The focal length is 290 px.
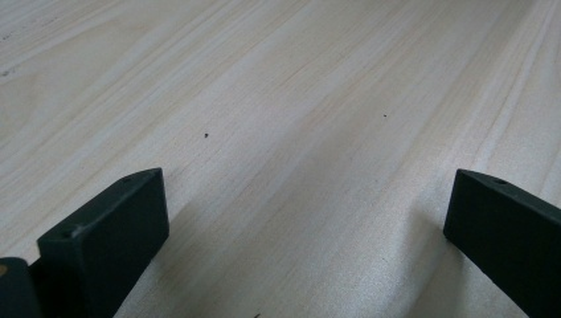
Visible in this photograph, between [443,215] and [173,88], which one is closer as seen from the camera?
[443,215]

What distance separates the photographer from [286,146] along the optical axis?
115 millimetres

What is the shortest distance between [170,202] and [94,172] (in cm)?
3.3

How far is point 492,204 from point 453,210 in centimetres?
1.4

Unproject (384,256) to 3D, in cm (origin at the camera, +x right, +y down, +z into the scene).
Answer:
(3.5, 3.3, 9.6)

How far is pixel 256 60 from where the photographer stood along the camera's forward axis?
13.5 cm

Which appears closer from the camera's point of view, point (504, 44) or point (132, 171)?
point (132, 171)

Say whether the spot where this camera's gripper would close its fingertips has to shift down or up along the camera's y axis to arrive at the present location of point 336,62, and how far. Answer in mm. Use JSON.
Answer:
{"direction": "up", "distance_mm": 52}

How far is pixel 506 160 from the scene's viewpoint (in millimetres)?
112

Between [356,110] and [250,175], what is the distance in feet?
0.174

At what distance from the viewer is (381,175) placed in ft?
0.357

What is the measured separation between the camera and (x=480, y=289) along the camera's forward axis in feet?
0.300

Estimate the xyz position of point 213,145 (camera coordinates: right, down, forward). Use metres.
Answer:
(-0.027, -0.006, 0.115)

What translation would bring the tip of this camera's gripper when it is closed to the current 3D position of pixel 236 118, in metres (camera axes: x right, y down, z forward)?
(-0.028, -0.024, 0.007)

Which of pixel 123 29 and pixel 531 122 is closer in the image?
pixel 531 122

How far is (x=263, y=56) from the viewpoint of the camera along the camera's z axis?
0.136 m

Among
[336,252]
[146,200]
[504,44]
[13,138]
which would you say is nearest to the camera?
[146,200]

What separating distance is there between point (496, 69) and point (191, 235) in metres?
0.151

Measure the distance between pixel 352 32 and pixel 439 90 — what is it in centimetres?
5.1

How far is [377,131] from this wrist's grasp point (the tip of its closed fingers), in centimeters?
3.6

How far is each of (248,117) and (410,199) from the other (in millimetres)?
71

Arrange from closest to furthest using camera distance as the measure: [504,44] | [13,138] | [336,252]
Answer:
[336,252], [13,138], [504,44]

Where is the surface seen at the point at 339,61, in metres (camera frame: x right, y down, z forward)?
(0.028, -0.046, 0.135)

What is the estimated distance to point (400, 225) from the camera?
0.330ft

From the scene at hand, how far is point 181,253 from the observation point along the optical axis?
0.317ft

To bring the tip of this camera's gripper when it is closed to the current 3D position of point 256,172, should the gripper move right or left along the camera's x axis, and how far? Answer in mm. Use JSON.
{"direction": "left", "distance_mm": 19}

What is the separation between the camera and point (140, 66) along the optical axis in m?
0.134
